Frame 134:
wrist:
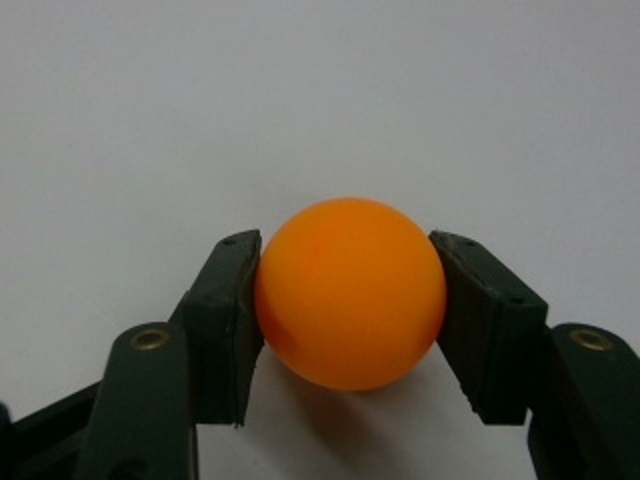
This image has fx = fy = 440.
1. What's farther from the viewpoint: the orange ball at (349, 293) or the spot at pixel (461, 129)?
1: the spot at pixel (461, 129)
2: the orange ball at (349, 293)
1
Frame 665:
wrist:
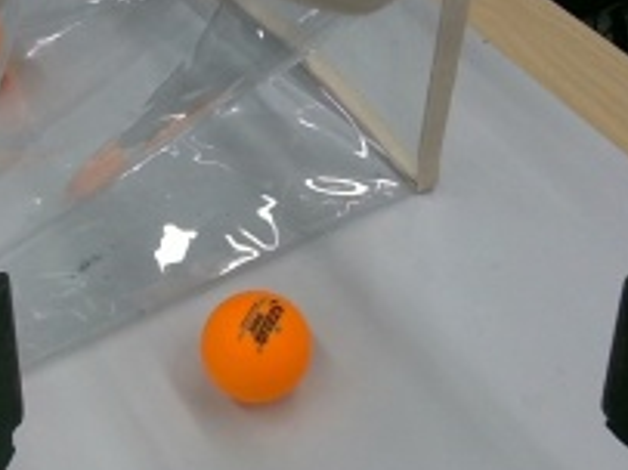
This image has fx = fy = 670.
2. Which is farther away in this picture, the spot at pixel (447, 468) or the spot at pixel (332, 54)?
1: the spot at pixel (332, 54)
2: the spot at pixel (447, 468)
1
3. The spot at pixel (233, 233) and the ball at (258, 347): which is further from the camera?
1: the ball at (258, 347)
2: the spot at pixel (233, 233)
2
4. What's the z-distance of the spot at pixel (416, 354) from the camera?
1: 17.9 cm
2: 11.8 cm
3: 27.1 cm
3
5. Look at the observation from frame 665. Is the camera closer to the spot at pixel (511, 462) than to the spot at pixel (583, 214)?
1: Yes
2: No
1
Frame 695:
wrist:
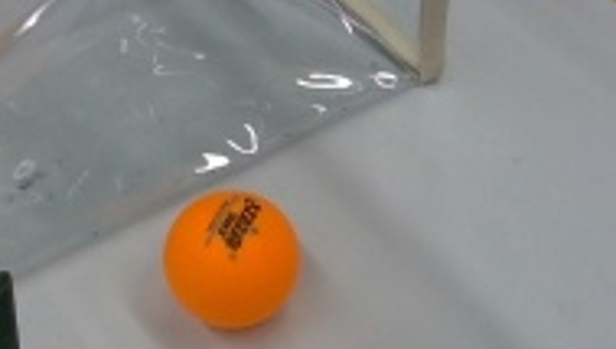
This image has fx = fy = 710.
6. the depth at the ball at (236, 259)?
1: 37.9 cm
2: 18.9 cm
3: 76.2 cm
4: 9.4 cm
2
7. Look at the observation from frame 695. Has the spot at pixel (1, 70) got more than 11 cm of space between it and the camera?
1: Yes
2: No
1
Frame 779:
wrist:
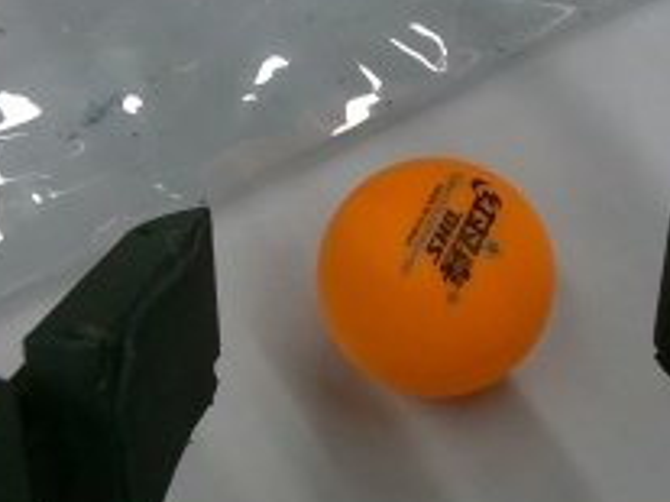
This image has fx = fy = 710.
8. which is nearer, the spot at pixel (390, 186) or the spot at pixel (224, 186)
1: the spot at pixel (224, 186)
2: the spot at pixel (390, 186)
2
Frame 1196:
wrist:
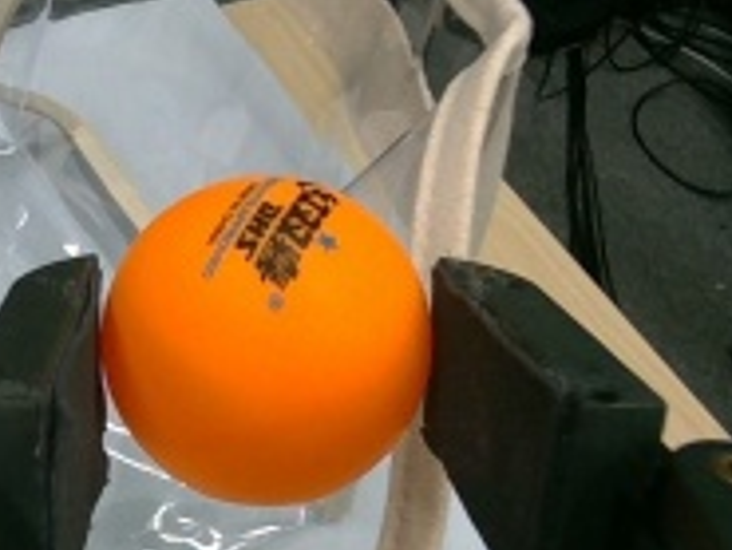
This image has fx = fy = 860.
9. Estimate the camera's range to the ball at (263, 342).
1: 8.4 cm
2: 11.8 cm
1
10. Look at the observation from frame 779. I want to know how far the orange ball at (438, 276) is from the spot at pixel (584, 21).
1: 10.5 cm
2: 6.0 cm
1
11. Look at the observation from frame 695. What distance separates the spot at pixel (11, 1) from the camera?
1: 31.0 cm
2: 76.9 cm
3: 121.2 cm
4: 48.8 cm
1
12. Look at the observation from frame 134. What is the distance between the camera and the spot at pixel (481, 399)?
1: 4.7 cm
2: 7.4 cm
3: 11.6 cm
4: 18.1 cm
2
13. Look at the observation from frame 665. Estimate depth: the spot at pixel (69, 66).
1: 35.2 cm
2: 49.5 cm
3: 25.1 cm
1
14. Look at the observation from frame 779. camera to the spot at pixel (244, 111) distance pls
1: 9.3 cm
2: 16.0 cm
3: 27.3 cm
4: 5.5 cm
2
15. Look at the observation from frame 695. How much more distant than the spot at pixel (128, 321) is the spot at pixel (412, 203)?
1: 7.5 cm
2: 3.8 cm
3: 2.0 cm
2
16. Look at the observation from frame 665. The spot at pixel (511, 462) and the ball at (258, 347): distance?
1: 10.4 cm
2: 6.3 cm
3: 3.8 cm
1
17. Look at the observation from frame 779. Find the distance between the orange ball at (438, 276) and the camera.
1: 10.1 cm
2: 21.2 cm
1
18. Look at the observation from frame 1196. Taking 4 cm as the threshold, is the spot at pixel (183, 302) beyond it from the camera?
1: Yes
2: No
1
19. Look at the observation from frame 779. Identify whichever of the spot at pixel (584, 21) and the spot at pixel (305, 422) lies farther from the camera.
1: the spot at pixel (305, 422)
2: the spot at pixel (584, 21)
2
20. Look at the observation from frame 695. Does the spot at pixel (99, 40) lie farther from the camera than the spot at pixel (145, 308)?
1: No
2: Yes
2
